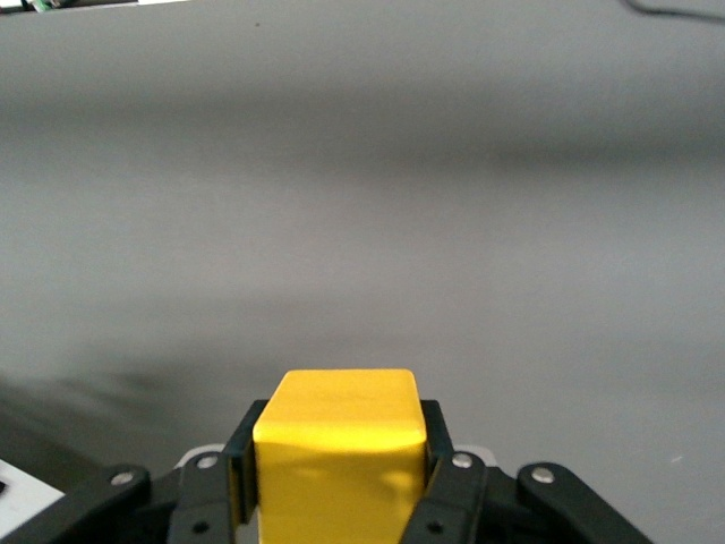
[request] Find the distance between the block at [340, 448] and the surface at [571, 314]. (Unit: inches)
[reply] About 16.4 inches
